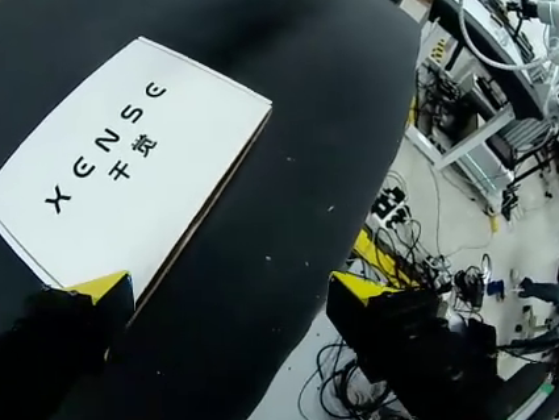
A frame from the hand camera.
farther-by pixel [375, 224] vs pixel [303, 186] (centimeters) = 92
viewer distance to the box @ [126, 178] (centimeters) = 16
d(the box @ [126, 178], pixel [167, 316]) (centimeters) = 10
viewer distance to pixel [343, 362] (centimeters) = 85
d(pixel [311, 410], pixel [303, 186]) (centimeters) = 89
